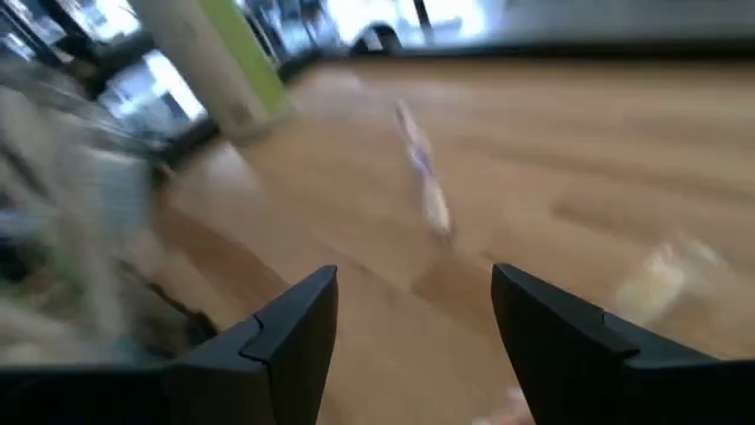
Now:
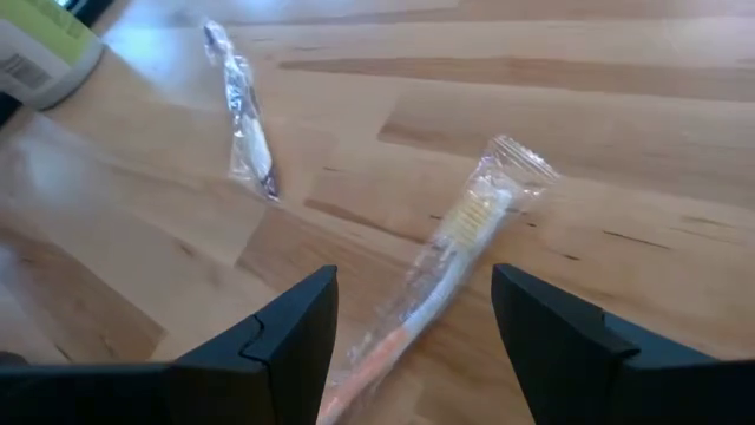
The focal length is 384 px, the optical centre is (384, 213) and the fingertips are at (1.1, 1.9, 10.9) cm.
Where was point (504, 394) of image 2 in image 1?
out of view
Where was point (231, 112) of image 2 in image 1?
[413, 168]
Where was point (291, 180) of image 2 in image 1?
[465, 233]
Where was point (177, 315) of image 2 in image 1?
[353, 320]
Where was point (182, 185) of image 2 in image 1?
[364, 220]
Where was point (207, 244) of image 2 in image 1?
[383, 270]
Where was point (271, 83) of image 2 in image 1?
[448, 154]
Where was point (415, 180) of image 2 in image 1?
[586, 254]
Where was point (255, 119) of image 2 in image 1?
[433, 178]
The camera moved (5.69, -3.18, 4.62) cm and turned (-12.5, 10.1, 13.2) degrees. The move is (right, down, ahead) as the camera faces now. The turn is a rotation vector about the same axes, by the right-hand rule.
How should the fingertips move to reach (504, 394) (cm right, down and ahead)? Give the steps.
Match in image 1: out of view, so can't triangulate
Depth ≈ 12.8 cm
Right of the camera = (x − centre x) × depth / focal length = (504 − 384) × 12.8 / 384 = 4.0 cm
Down from the camera = (y − centre y) × depth / focal length = (394 − 213) × 12.8 / 384 = 6.0 cm
From the fingertips = (right, down, depth) − fingertips = (4.0, 6.0, 12.8) − (1.1, 1.9, 10.9) = (2.9, 4.1, 1.9) cm
Between the fingers? no
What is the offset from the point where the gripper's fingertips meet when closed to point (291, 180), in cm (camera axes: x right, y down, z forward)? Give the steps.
Match in image 1: (465, 233)
Lens distortion: small
With the camera's turn undone = (465, 233) rotated by (12.5, -10.1, -13.2) degrees = (390, 138)
Shift in x = 390 − 291 = 99 px
Pixels from centre = 390 − 384 = 6 px
Depth = (focal length × move right − pixels from centre × move ahead) / shift = (384 × 5.69 − 6 × 4.62) / 99 = (2184.96 − 27.72) / 99 = 2157.24 / 99 = 21.8 cm
Right of the camera = (x − centre x) × depth / focal length = (291 − 384) × 21.8 / 384 = -5.3 cm
Down from the camera = (y − centre y) × depth / focal length = (180 − 213) × 21.8 / 384 = -1.9 cm
From the fingertips = (right, down, depth) − fingertips = (-5.3, -1.9, 21.8) − (1.1, 1.9, 10.9) = (-6.4, -3.8, 10.9) cm
Between the fingers? no
